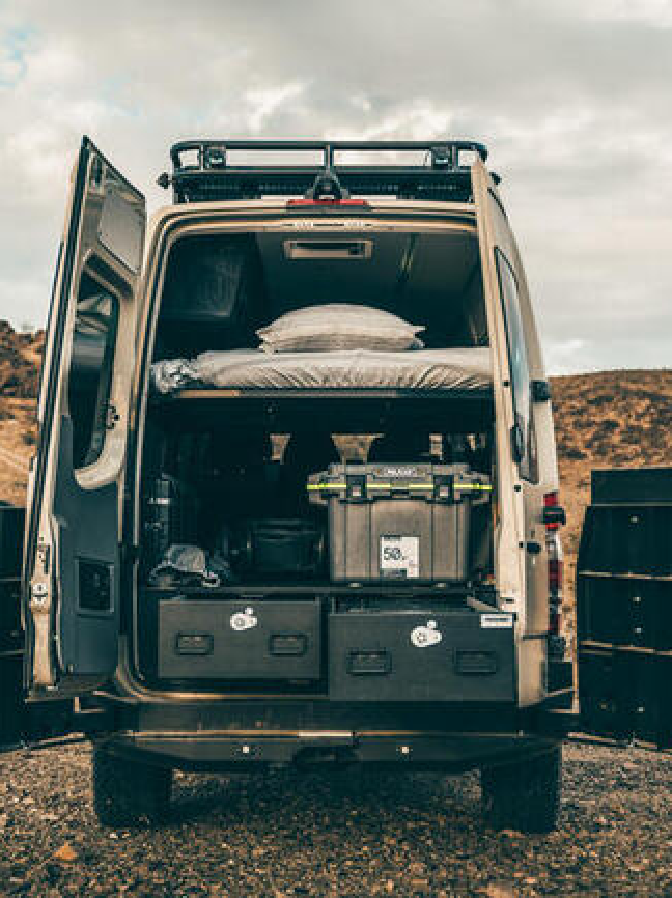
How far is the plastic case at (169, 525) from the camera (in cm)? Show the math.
Opposite edges: (161, 472), (157, 566)
Actual span ≈ 38.4 cm
Span in the image = √((161 − 157)² + (566 − 472)²) = 94 px
Focal length ≈ 1060 px
Depth = focal length × actual span / span in the image = 1060 × 38.4 / 94 = 433.0 cm
